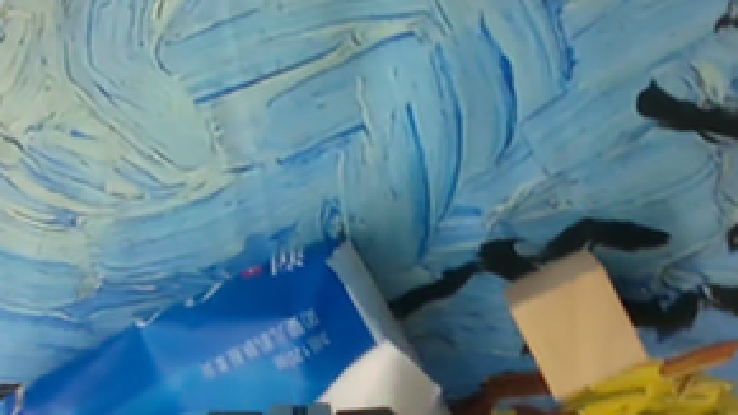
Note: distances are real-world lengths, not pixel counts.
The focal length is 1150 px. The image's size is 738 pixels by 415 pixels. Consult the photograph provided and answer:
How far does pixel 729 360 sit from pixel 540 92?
10.2 centimetres

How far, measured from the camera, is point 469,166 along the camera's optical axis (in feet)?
1.186

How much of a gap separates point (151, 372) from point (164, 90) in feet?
0.288

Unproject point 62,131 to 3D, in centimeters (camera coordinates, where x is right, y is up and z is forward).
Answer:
(-9.8, 2.4, 36.3)

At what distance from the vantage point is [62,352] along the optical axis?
37.3cm

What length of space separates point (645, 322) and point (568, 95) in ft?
0.246

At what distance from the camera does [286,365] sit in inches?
12.80

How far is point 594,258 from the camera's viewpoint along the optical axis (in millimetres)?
366

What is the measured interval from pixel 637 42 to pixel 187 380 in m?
0.170

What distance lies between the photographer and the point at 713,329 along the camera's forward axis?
36.8 cm

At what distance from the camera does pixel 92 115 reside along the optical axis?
0.362 meters

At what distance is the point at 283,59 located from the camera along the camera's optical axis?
1.172 feet

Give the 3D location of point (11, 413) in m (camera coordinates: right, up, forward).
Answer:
(-0.107, -0.061, 0.347)

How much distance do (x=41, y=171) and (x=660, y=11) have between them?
0.201 metres

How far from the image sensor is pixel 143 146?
363 mm

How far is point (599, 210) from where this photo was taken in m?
0.364

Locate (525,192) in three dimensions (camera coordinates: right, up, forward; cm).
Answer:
(4.9, 0.5, 36.3)

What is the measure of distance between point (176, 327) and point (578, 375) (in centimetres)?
11.8
